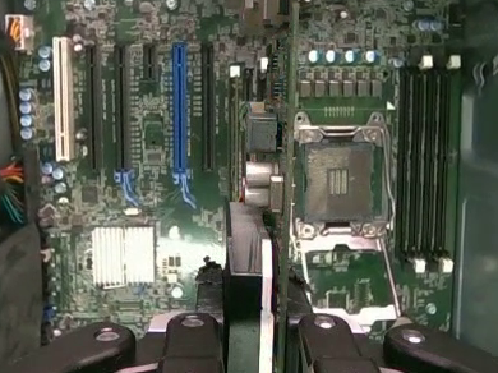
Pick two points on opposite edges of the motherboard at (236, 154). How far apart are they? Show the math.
Real span: about 30.4 cm
Edges: (40, 171), (456, 136)
Span in the image = sqrt((456 - 40)^2 + (171 - 136)^2) = 417 px
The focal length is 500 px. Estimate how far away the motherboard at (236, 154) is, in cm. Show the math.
Distance = focal length * real span / span in the image = 500 * 30.4 / 417 = 36.5 cm
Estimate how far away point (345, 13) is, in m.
0.357
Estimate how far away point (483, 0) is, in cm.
33.4
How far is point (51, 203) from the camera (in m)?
0.365
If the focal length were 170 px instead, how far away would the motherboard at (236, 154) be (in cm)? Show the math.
Distance = focal length * real span / span in the image = 170 * 30.4 / 417 = 12.4 cm
